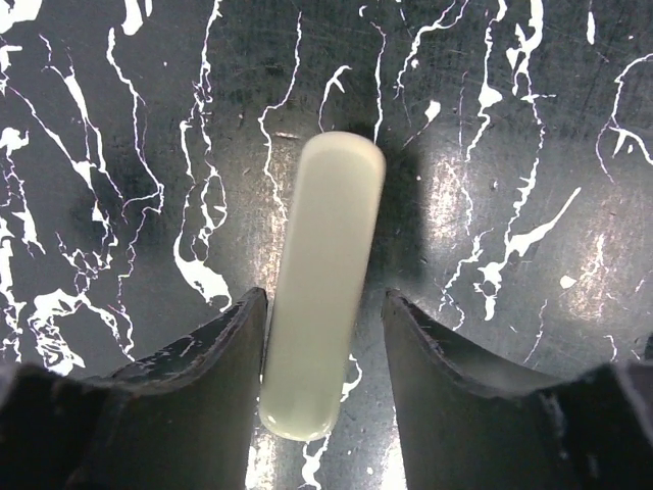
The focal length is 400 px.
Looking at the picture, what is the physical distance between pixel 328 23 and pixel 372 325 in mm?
124

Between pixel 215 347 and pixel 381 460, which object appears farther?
pixel 381 460

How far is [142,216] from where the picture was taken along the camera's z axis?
0.177 meters

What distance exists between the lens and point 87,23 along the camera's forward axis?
0.157 meters

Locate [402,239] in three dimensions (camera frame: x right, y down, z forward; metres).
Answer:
(0.030, -0.004, 0.168)

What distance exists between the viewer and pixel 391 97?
6.01 inches

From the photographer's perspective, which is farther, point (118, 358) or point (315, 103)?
point (118, 358)

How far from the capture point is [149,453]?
0.187 feet

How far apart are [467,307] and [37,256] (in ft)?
0.662

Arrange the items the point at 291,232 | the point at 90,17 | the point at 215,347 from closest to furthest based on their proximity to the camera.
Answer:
the point at 215,347, the point at 291,232, the point at 90,17

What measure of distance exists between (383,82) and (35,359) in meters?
0.220

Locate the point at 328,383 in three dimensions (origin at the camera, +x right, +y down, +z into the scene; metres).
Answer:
(-0.001, 0.045, 0.134)

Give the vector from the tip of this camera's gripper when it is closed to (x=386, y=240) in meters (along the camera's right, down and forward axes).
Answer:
(0.025, -0.023, 0.020)

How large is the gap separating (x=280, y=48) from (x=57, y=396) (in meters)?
0.145

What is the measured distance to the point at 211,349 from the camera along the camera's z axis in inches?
3.49

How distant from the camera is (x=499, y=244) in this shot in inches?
6.46

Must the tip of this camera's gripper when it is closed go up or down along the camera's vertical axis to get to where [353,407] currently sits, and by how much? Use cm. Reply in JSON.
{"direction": "down", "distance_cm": 5.8}

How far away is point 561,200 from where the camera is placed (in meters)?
0.157

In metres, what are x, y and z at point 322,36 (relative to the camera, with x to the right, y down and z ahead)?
(-0.003, -0.080, 0.149)

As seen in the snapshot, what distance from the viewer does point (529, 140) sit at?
15.2 cm

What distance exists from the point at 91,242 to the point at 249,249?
2.98 inches

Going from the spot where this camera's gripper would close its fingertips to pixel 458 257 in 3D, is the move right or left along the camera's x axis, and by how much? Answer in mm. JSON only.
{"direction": "right", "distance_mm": 56}

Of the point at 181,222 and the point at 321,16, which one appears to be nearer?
the point at 321,16

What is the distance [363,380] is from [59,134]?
0.174 meters

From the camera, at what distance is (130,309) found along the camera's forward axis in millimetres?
192

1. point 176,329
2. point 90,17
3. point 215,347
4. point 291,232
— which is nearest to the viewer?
point 215,347

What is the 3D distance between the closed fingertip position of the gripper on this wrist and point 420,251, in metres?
0.048
